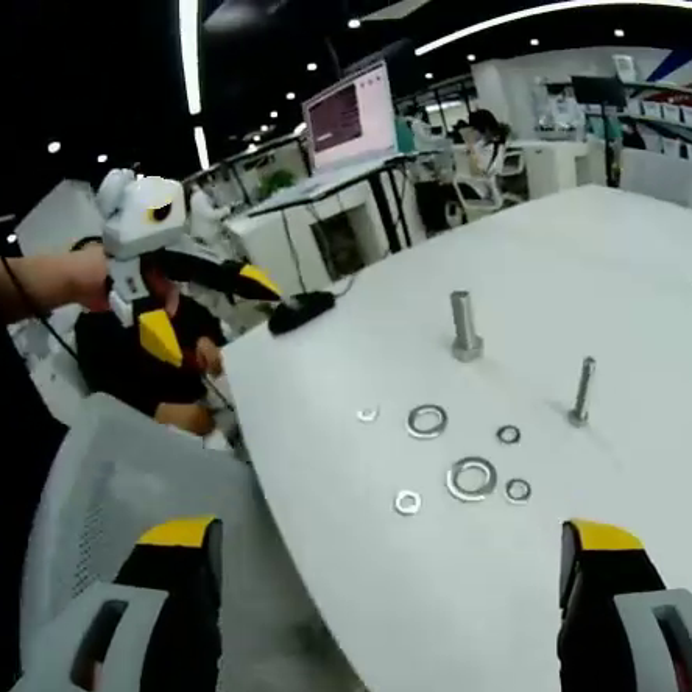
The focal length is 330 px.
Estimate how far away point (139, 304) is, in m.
0.205
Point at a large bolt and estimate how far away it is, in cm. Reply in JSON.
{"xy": [466, 349], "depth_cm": 29.0}
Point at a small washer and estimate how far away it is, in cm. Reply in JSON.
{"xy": [429, 409], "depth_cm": 28.1}
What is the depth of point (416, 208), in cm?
199.0
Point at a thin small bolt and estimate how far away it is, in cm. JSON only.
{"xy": [580, 412], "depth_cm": 21.9}
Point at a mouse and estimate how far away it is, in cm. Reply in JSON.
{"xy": [300, 307], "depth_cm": 45.8}
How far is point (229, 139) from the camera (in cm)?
302.9
